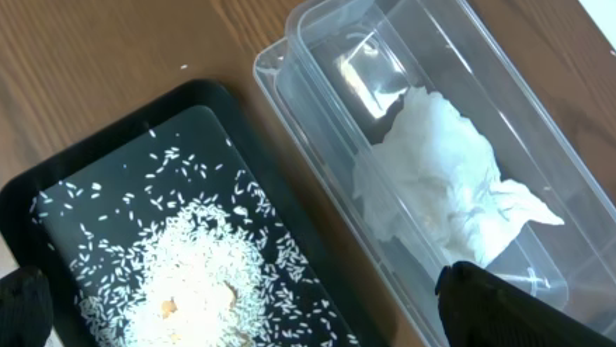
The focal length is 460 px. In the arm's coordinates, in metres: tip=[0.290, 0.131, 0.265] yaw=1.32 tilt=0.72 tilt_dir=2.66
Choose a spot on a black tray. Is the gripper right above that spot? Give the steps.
Black tray: at (80, 166)
Where the gripper would land: (172, 250)
Offset right in the image ≈ -0.074 m
Offset up in the image ≈ 0.064 m
Image right, in the arm's axes = (cos(yaw), sin(yaw)) = (cos(1.32), sin(1.32)) = (0.248, 0.969)
Image up, in the arm's axes = (-sin(yaw), cos(yaw)) = (-0.969, 0.248)
Move = offset right · image right + offset up · image up = -0.074 · (0.248, 0.969) + 0.064 · (-0.969, 0.248) = (-0.080, -0.056) m
Goal = tip + move = (0.290, 0.131) + (-0.080, -0.056) = (0.210, 0.075) m
Distance to move = √((-0.080)² + (-0.056)²) = 0.098 m
Lined up (within 0.02 m)? 0.098 ≥ 0.02, so no
